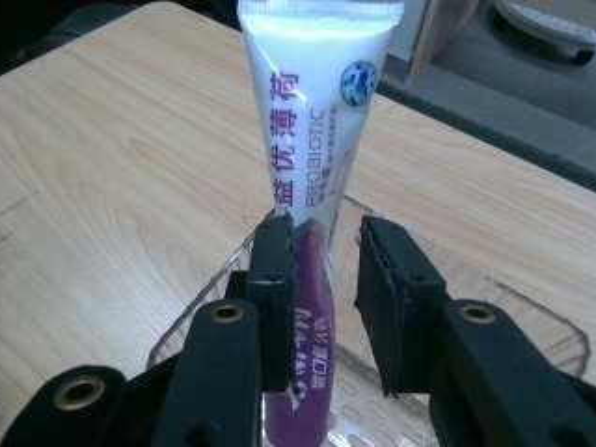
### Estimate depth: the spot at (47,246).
Roughly 26.4 cm from the viewpoint.

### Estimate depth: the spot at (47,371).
Roughly 21.8 cm from the viewpoint.

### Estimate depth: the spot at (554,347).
Roughly 13.0 cm from the viewpoint.

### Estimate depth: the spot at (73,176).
Roughly 30.1 cm from the viewpoint.

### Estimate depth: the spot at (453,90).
Roughly 137.0 cm from the viewpoint.

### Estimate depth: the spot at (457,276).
Roughly 14.0 cm from the viewpoint.

